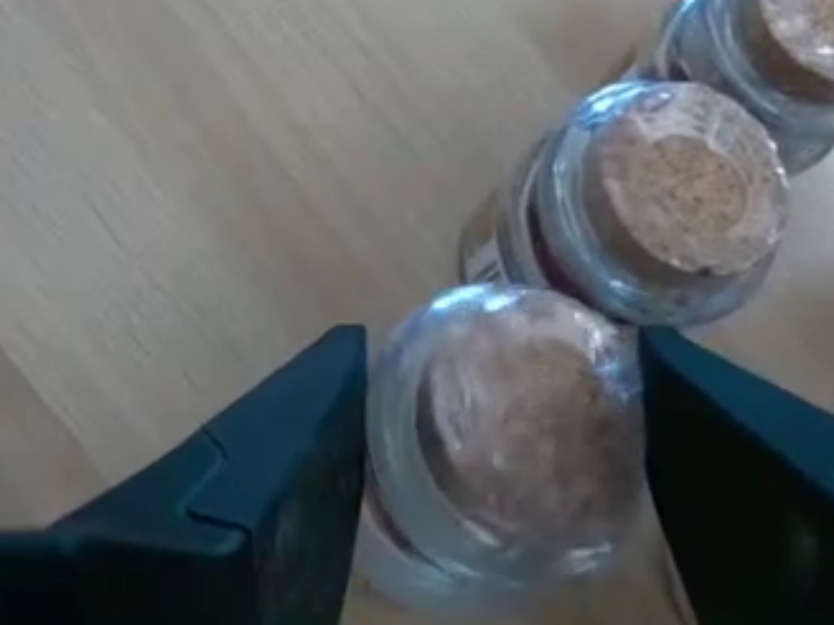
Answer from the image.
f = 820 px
Check the distance from my fingertips to the cork-topped jar at (519, 425). Report lengths in mm. Return JSON. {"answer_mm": 17}
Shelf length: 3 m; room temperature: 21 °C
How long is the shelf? 3 m
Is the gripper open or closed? Partly open, around a jar
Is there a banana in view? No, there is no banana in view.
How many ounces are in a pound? 16 ounces
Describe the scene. Three small glass jars with cork stoppers stand in a diagonal row on a light wooden surface. Two dark gripper fingers are positioned on either side of the nearest jar. The jar tops look shiny, as if covered in clear plastic.
